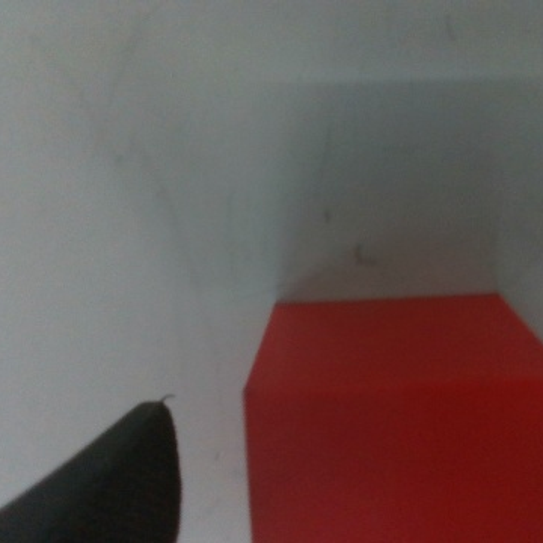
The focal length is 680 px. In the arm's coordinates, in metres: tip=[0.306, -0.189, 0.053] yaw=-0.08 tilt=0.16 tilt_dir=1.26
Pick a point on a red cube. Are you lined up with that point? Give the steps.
Red cube: at (408, 415)
Going straight down, the gripper lands at: (387, 439)
Offset right in the picture ≈ 0.002 m
Offset up in the picture ≈ 0.009 m
Picture right, in the arm's axes = (cos(yaw), sin(yaw)) = (cos(-0.08), sin(-0.08)) = (0.997, -0.080)
Picture up, in the arm's axes = (-sin(yaw), cos(yaw)) = (0.080, 0.997)
Move = offset right * picture right + offset up * picture up = 0.002 * (0.997, -0.080) + 0.009 * (0.080, 0.997) = (0.003, 0.009) m
Goal = tip + move = (0.306, -0.189) + (0.003, 0.009) = (0.309, -0.180) m
Distance to move = sqrt(0.003^2 + 0.009^2) = 0.009 m
Lined up (within 0.02 m)? 0.009 < 0.02, so yes
